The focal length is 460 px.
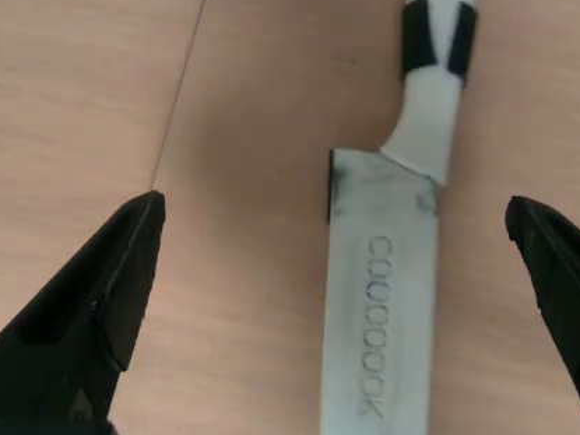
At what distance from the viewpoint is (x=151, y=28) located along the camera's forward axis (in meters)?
0.218

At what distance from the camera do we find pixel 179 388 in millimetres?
186

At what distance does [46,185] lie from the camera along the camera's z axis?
0.204 m

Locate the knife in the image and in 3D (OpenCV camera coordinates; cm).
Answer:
[385,318], at (3.7, 4.0, 17.8)

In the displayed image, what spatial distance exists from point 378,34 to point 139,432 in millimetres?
202

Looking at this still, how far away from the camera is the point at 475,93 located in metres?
0.207

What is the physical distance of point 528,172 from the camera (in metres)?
0.199

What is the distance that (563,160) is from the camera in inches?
7.89

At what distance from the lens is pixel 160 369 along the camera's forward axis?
187 mm

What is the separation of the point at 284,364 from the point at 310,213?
6.4cm

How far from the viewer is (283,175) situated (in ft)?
0.663

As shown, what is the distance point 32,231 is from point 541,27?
250 millimetres

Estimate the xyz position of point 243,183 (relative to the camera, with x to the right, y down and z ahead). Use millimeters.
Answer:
(-20, -14, 202)

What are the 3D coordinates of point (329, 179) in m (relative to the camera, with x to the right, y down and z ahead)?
(0.017, -0.016, 0.198)

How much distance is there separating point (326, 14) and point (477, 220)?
119 millimetres
